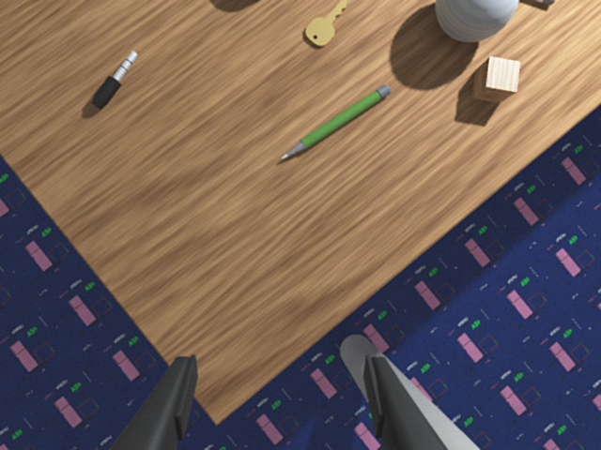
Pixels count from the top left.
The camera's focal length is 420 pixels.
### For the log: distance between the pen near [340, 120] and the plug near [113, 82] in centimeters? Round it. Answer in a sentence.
A straight line from the pen near [340, 120] to the plug near [113, 82] would be 20 centimetres long.

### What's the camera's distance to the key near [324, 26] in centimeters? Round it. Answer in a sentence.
The depth at the key near [324, 26] is 39 centimetres.

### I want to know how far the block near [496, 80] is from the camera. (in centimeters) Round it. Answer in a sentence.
The block near [496, 80] appears at a camera distance of 37 centimetres.

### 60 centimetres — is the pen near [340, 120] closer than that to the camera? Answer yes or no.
yes

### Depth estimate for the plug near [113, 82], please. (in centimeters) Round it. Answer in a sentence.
The plug near [113, 82] has a depth from the camera of 36 centimetres.

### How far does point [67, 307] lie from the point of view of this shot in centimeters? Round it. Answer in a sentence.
In camera coordinates, point [67, 307] has a depth of 114 centimetres.

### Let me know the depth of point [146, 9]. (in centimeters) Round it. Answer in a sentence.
From where the picture was taken, point [146, 9] is about 38 centimetres away.

